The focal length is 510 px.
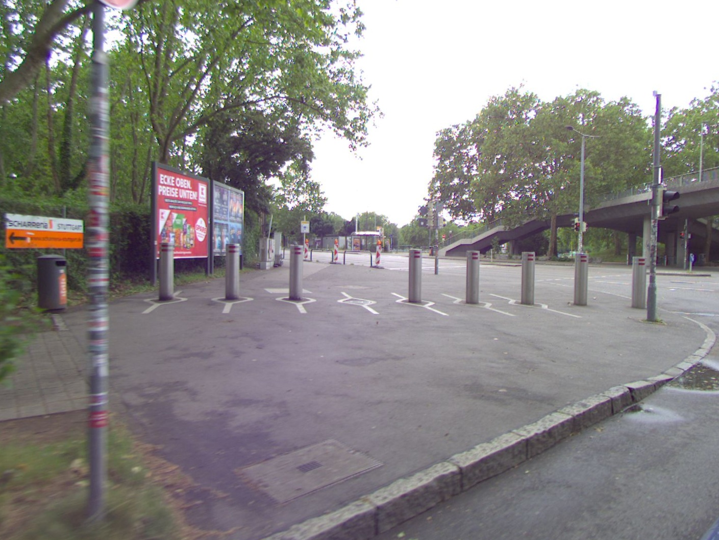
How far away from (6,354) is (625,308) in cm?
1273

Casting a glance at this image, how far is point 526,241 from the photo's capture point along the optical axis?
59.4 meters

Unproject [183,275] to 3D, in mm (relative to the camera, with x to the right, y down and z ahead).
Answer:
(-5791, 172, 16357)

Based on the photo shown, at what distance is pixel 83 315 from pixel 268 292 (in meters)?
5.16

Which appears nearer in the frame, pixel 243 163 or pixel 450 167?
pixel 243 163

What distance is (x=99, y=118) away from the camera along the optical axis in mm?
2220

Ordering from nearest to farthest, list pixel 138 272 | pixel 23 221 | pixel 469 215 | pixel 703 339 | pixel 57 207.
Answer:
1. pixel 703 339
2. pixel 23 221
3. pixel 57 207
4. pixel 138 272
5. pixel 469 215

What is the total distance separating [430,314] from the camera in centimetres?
1025

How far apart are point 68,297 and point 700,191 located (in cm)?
4190

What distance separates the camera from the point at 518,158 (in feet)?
159

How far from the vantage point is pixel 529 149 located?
47.2 meters

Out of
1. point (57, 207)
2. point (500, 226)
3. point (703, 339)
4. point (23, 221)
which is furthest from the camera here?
point (500, 226)

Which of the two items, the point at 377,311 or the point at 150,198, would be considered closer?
the point at 377,311

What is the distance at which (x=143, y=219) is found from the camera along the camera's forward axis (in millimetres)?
15606

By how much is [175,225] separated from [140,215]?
43.0 inches

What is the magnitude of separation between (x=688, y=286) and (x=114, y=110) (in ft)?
71.0

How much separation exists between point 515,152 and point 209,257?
136ft

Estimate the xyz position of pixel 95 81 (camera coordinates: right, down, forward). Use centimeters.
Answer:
(-121, -83, 224)

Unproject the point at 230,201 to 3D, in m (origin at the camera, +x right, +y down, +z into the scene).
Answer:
(-5.32, -2.72, 20.54)

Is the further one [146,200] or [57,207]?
[146,200]

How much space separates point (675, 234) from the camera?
176 feet

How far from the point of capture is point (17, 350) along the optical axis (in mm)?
6183

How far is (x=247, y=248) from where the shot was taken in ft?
86.6
